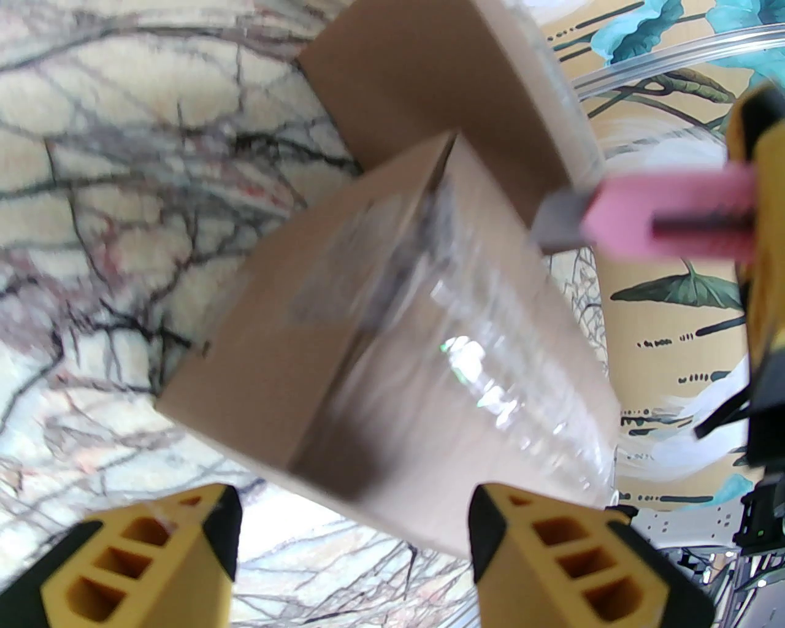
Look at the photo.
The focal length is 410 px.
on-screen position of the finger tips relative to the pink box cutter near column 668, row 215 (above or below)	below
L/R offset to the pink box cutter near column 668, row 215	right: 7 cm
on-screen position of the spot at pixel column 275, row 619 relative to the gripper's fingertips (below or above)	below
